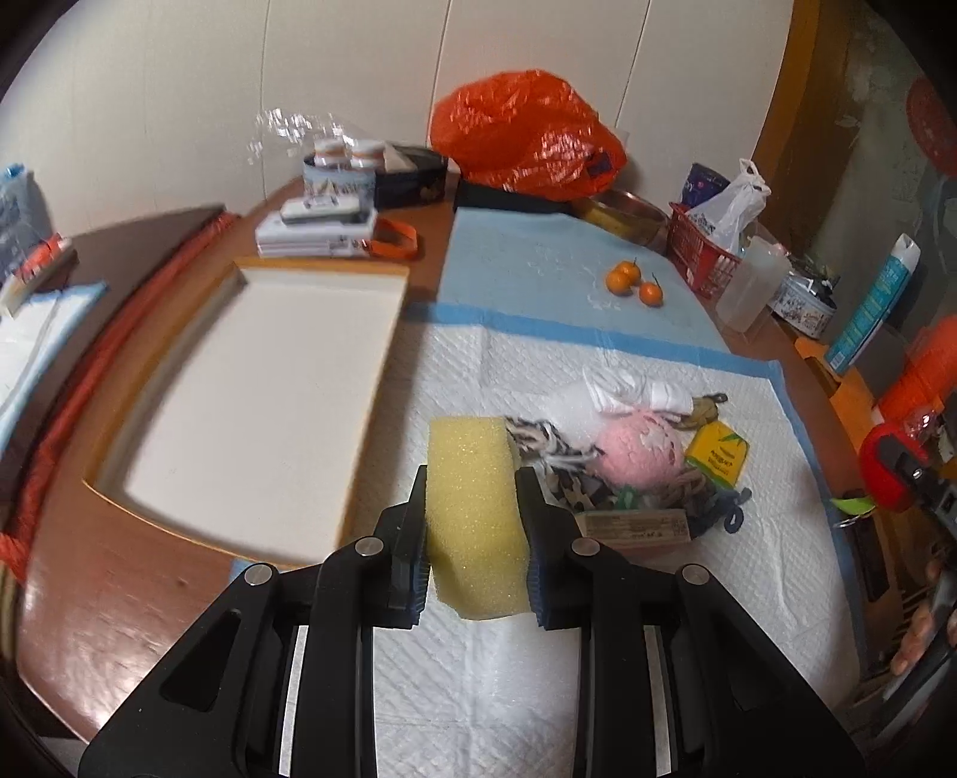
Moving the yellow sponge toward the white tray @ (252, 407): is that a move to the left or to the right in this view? Left
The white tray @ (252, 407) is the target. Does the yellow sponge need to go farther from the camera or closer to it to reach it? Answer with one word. Farther
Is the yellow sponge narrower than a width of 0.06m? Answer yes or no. Yes
